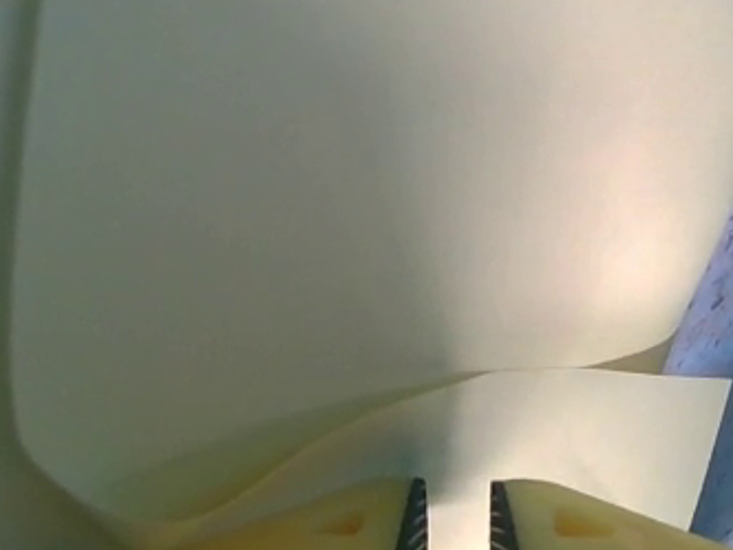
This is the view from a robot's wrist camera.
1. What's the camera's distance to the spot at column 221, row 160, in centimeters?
6.2 cm
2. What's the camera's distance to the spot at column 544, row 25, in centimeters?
7.6 cm
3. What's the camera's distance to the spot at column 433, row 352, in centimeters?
8.8 cm
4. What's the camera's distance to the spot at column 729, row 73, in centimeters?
10.0 cm
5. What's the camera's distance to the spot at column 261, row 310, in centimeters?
7.1 cm
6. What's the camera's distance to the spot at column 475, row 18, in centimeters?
7.1 cm
